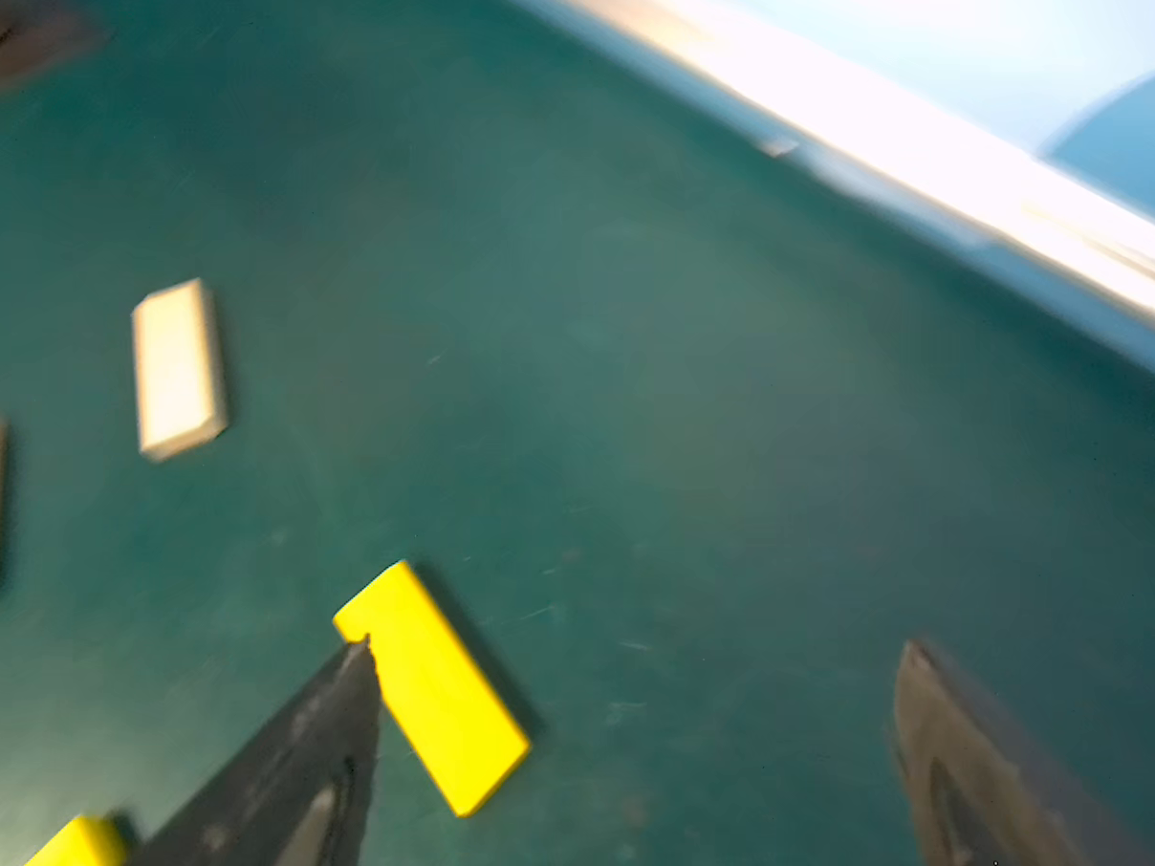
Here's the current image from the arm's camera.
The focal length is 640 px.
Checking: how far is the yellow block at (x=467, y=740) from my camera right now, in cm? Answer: 26.3
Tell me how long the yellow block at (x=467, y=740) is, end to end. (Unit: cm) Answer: 9.6
